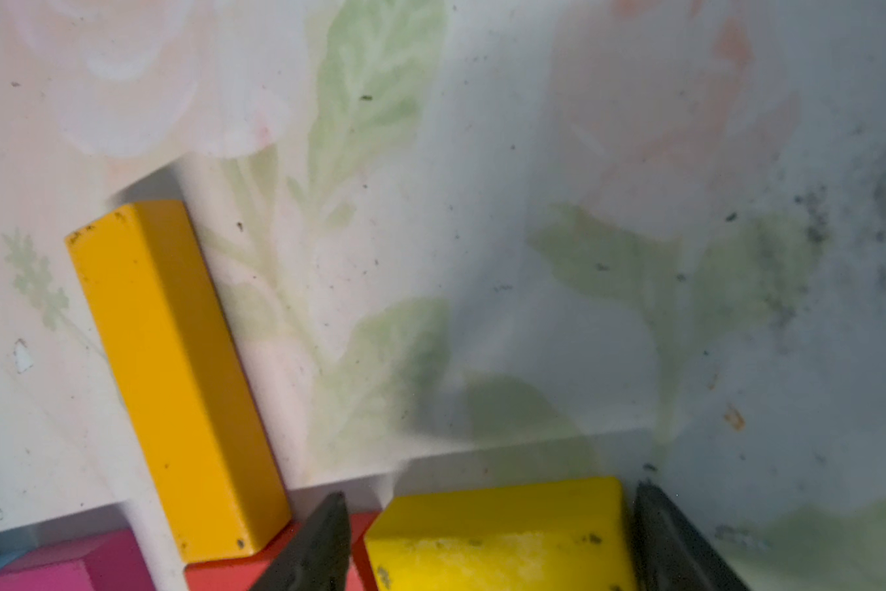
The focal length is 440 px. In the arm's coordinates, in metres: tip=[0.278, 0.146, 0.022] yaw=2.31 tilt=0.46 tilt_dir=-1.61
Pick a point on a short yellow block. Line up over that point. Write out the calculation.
Short yellow block: pixel (498, 556)
Where the gripper would land: (496, 503)
Gap right in the picture ~ 0.002 m
Gap up in the picture ~ -0.008 m
Picture right, in the arm's axes = (cos(yaw), sin(yaw)) = (cos(2.31), sin(2.31)) = (-0.674, 0.739)
Picture up, in the arm's axes = (-sin(yaw), cos(yaw)) = (-0.739, -0.674)
Move = gap right * picture right + gap up * picture up = 0.002 * (-0.674, 0.739) + (-0.008) * (-0.739, -0.674) = (0.005, 0.007) m
Target = tip + move = (0.278, 0.146) + (0.005, 0.007) = (0.283, 0.153) m
Distance to move = sqrt(0.005**2 + 0.007**2) = 0.009 m
Lined up before moving (within 0.02 m)? 0.009 < 0.02, so yes
